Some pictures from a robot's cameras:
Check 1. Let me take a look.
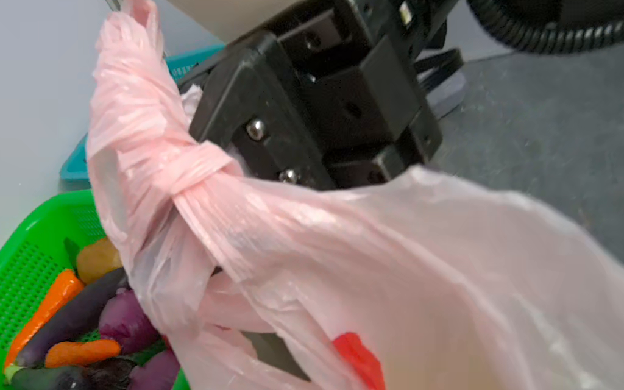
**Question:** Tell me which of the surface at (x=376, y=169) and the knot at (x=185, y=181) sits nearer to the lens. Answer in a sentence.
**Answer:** The knot at (x=185, y=181) sits closer.

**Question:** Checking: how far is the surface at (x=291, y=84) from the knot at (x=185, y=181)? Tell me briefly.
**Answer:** Just about 0.056 m.

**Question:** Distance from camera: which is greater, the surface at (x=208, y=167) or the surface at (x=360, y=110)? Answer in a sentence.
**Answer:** The surface at (x=360, y=110) is deeper.

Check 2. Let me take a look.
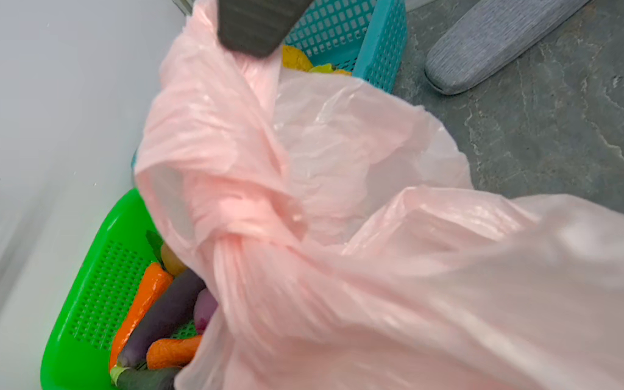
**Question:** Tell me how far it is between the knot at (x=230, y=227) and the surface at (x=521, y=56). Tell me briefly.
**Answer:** Best guess: 0.434 m.

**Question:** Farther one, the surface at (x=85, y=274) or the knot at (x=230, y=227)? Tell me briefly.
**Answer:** the surface at (x=85, y=274)

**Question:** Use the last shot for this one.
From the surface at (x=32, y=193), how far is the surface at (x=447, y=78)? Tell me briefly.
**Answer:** roughly 0.471 m

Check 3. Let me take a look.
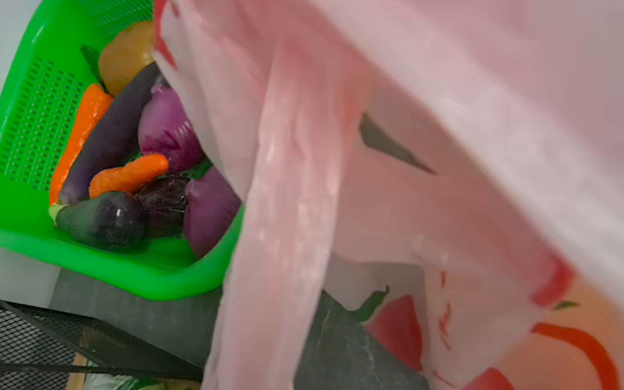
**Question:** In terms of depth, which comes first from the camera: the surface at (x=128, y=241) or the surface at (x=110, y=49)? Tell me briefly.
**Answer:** the surface at (x=128, y=241)

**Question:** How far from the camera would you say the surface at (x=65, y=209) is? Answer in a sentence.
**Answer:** That's 0.334 m.

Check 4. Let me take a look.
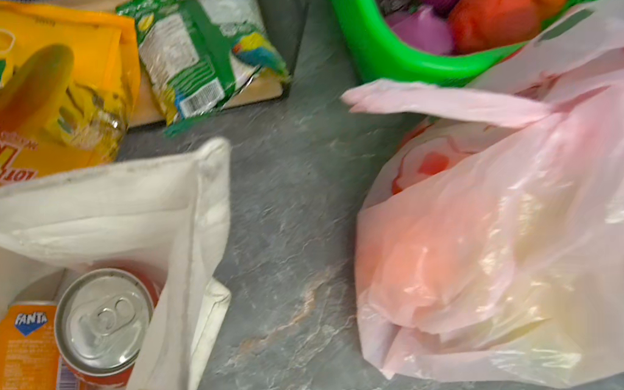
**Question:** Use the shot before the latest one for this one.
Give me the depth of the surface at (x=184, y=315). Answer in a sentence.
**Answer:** The surface at (x=184, y=315) sits about 0.312 m away.

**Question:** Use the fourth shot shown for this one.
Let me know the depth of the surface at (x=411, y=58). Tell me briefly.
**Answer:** 0.332 m from the camera.

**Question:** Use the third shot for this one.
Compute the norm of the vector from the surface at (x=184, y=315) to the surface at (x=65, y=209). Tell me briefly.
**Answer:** Close to 0.146 m.

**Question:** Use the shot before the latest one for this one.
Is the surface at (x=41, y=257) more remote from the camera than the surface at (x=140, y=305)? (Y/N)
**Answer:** N

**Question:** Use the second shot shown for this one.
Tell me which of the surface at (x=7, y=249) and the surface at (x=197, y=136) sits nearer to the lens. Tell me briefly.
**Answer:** the surface at (x=197, y=136)

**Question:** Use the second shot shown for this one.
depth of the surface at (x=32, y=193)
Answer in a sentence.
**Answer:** It's 0.446 m away.

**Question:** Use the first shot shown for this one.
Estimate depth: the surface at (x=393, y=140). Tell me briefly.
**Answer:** Around 0.145 m.

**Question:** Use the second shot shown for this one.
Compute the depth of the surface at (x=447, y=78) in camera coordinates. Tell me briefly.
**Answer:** 0.445 m, roughly.

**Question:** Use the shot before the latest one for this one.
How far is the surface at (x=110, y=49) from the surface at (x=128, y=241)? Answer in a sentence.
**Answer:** The distance is about 0.210 m.

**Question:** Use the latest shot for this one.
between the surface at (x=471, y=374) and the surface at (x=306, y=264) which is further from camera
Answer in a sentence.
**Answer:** The surface at (x=306, y=264) is the farther one.

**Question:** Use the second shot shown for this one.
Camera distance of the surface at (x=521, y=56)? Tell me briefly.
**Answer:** Around 0.445 m.

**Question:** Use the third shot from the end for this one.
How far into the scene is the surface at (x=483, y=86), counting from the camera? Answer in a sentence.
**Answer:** The depth is 0.449 m.

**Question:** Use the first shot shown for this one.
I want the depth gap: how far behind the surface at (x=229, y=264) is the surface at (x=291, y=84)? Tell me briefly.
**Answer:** 0.040 m farther.

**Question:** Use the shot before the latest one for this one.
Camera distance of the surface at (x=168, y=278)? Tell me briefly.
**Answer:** Around 0.204 m.

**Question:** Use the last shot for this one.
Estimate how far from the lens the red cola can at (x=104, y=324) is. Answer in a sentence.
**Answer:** It's 0.198 m away.

